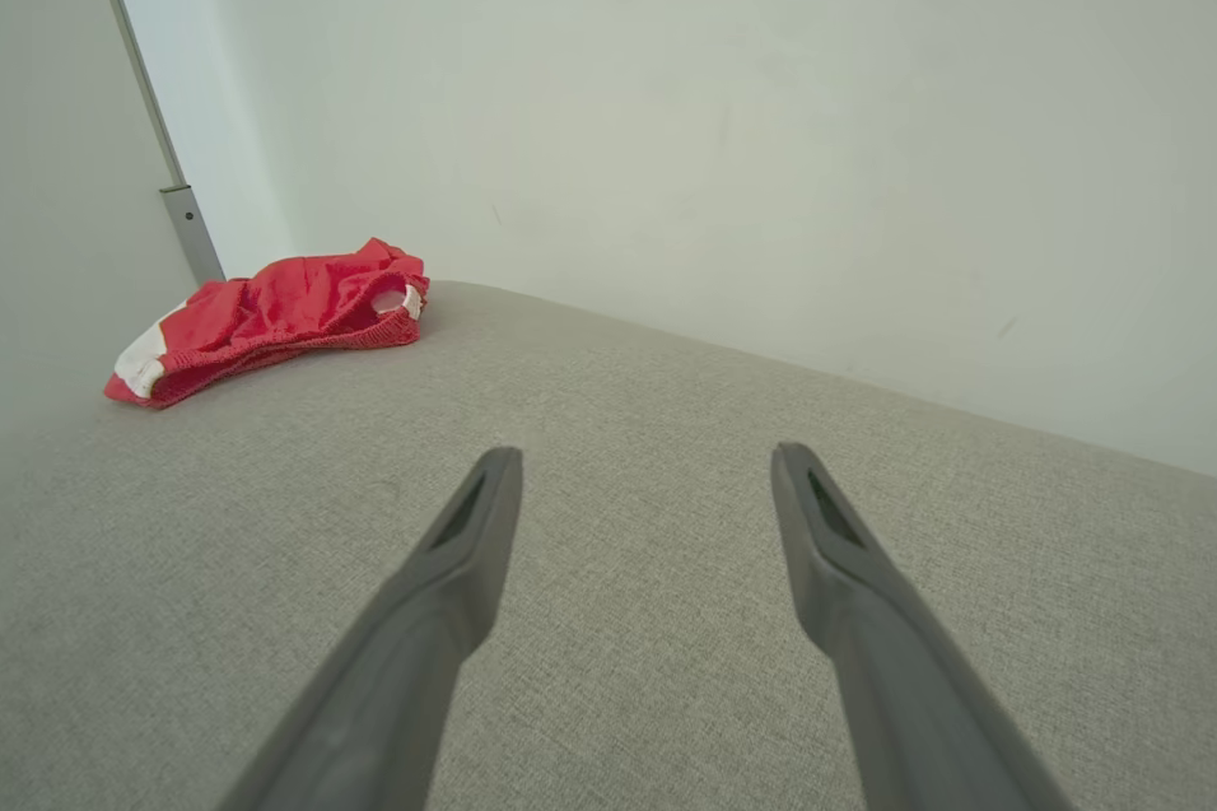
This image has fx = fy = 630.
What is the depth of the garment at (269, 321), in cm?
44.0
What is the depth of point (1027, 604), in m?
0.23
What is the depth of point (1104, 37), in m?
0.39
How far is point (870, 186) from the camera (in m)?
0.51
